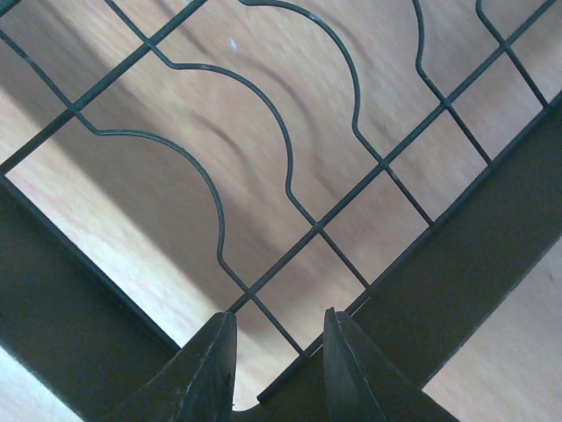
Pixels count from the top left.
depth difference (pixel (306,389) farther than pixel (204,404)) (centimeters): 8.1
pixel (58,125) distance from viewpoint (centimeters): 13.6
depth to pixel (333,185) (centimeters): 15.4
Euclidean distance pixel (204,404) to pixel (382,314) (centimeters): 10.4
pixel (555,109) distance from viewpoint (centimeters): 16.7
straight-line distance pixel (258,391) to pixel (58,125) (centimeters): 14.1
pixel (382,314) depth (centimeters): 14.8
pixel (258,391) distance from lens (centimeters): 15.4
